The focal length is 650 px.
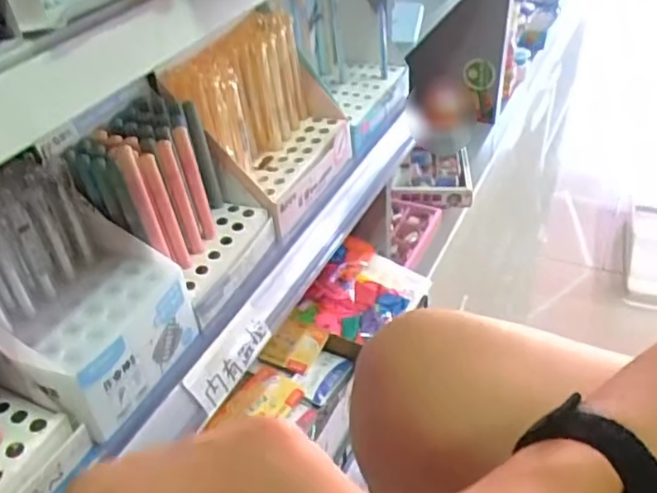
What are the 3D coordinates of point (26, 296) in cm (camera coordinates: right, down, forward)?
(-19.3, 3.2, 41.8)

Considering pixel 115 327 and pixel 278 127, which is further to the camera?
pixel 278 127

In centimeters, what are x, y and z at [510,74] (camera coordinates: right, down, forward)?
(45.6, -43.2, 163.8)

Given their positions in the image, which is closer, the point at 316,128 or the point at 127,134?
the point at 127,134

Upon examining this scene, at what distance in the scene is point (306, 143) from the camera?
24.77 inches

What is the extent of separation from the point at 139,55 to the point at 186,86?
171 mm

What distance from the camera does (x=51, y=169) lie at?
16.58 inches

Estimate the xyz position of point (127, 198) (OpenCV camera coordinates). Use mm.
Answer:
(-134, -32, 437)

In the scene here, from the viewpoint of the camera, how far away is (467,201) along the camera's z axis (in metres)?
1.265

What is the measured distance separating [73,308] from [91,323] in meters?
0.024

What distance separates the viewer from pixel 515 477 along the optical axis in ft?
0.817

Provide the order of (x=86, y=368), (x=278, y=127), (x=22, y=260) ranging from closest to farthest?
(x=86, y=368), (x=22, y=260), (x=278, y=127)

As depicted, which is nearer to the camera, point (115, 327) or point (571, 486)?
point (571, 486)

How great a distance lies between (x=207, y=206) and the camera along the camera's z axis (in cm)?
51.1

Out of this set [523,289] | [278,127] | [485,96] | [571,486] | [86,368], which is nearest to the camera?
[571,486]

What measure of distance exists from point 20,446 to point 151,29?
0.806ft

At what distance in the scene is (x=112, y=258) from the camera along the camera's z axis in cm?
46.6

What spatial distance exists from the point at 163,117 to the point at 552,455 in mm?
368

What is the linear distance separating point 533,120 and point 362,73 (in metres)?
1.483

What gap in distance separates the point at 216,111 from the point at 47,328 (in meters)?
0.213

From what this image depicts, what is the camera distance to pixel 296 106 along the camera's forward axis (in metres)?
0.642

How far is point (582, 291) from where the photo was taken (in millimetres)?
1204

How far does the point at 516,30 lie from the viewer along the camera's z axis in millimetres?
1845
